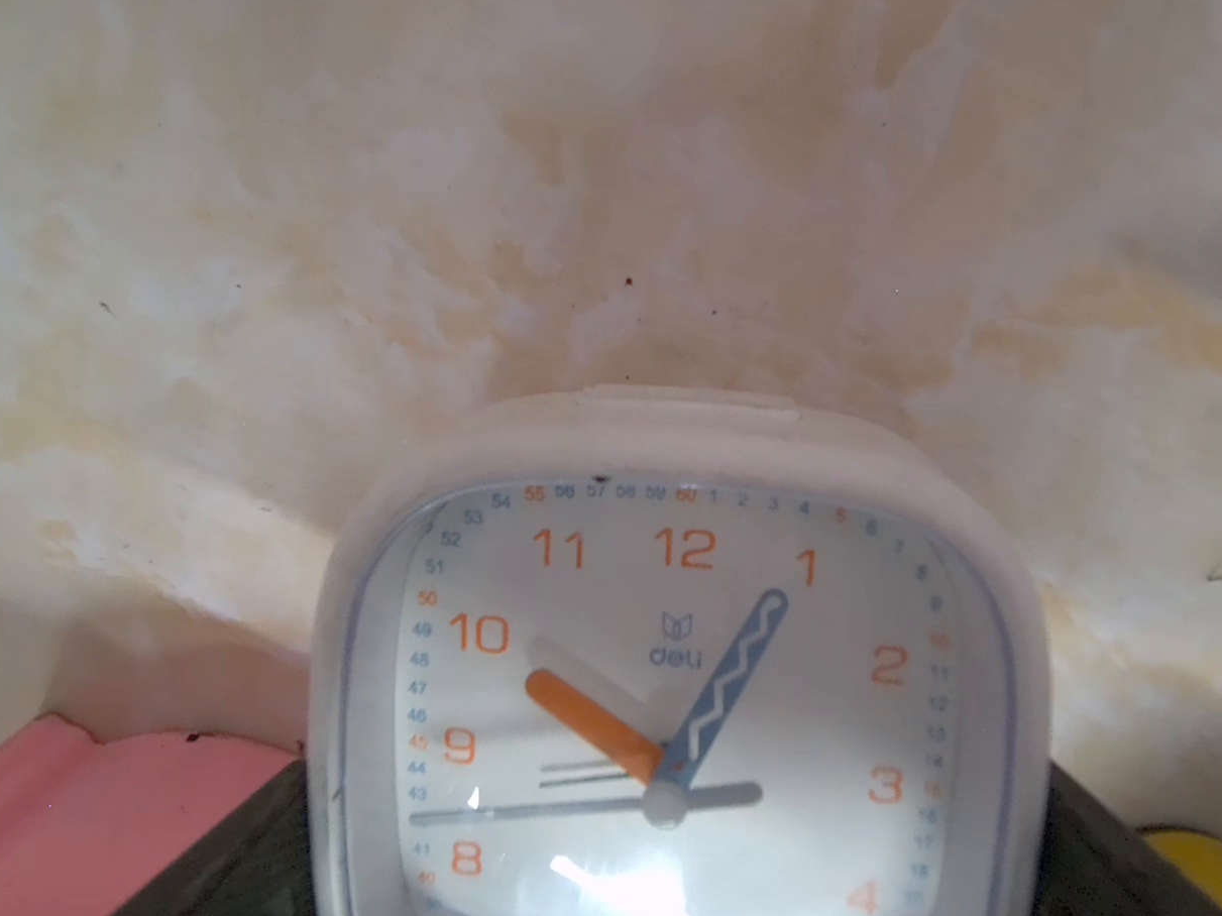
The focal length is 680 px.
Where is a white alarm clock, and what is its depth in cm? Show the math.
Pixel: (679, 637)
Edge pixels: (311, 717), (1047, 717)
Apparent size = 1047 - 311 = 736 px
Real size ≈ 8.7 cm
Depth = focal length × real size / apparent size = 680 × 8.7 / 736 = 8.0 cm
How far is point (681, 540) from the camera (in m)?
0.08
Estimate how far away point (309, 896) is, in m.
0.09
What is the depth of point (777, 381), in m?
0.11
